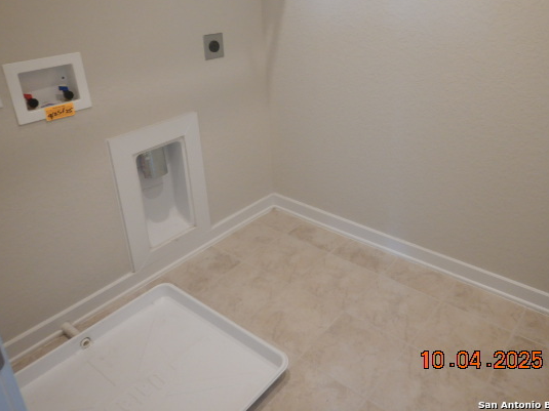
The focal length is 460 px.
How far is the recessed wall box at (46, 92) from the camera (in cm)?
165.5
